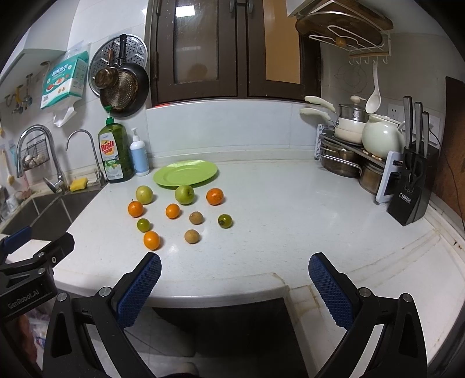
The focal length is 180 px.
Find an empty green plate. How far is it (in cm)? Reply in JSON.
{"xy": [186, 173], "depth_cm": 60.3}
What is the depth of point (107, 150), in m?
0.507
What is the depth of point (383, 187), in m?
0.375
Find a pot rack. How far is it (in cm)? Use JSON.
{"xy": [382, 182], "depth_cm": 37.5}
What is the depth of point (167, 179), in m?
0.566
